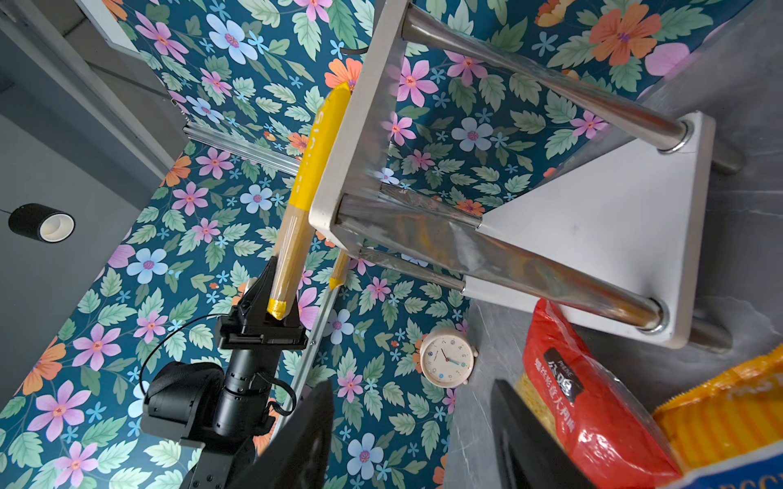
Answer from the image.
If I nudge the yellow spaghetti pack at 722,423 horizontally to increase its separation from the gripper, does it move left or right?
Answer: Right
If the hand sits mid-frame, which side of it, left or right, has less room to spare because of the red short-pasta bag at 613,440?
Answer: Right
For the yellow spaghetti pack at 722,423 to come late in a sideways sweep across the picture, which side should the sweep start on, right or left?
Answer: Left
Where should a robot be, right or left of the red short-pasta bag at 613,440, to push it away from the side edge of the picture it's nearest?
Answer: Right
